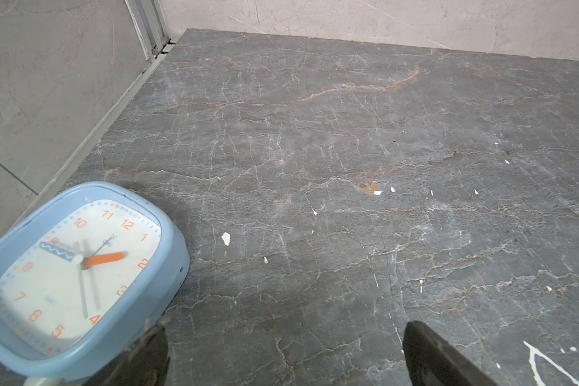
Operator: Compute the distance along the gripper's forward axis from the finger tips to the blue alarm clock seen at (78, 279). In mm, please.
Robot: 41
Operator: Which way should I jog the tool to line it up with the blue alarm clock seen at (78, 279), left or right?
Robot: left
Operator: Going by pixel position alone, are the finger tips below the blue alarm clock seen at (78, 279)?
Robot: yes
